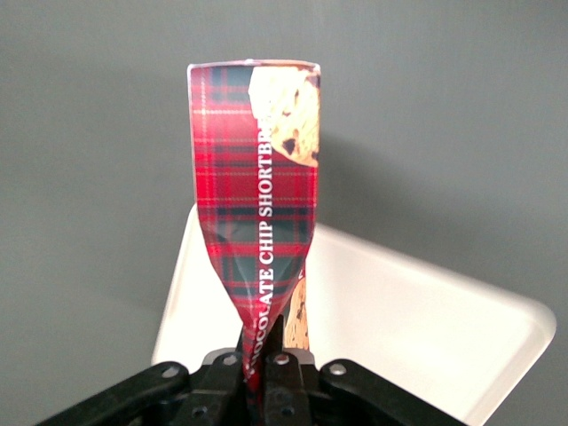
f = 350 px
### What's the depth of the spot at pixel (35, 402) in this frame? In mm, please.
Somewhere near 437 millimetres.

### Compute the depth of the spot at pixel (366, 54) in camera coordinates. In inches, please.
The depth is 11.0 inches.

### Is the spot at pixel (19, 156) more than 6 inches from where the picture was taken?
Yes.

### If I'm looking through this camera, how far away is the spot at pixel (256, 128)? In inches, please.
The camera is 4.0 inches from the spot at pixel (256, 128).

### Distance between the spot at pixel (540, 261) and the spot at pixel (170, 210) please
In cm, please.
About 35.1 centimetres apart.

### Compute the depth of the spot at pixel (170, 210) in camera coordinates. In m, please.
Roughly 0.337 metres.

